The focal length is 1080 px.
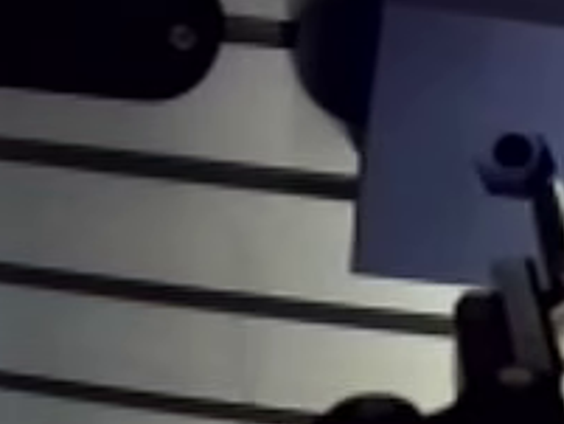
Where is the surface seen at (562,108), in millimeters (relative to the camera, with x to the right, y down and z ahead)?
(67, -25, 252)

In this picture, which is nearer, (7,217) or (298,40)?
(298,40)

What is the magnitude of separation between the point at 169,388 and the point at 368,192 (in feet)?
0.527

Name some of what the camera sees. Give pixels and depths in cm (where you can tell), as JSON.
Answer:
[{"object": "block", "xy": [447, 80], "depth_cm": 25.2}, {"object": "bolt", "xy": [559, 262]}]

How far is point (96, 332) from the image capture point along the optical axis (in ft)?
1.274

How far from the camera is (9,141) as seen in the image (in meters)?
0.359

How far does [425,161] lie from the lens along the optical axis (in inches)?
10.37

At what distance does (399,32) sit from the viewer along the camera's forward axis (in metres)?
0.248

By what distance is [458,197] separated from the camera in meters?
0.267

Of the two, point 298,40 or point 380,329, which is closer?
point 298,40

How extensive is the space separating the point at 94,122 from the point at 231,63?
5.1 centimetres

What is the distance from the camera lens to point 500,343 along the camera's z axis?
0.496ft

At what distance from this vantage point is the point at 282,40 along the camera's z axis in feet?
1.087

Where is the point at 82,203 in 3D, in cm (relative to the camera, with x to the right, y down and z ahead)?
(-6.7, -0.3, 36.1)

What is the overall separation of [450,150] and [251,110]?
3.71 inches

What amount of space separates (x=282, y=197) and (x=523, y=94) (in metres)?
0.119

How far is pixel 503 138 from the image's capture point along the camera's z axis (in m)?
0.267

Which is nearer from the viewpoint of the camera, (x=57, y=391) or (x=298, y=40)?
(x=298, y=40)
